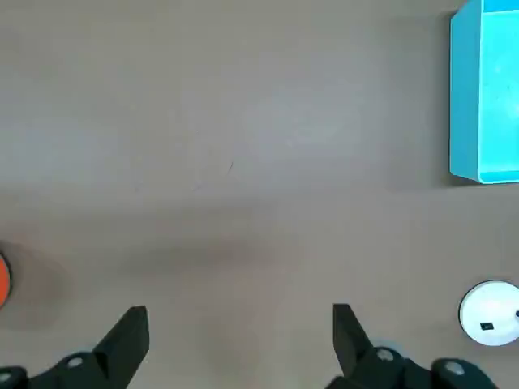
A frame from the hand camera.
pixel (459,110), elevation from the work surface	3.4 centimetres
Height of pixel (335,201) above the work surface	0.0 centimetres
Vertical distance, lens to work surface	62.6 centimetres
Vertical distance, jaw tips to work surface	47.8 centimetres
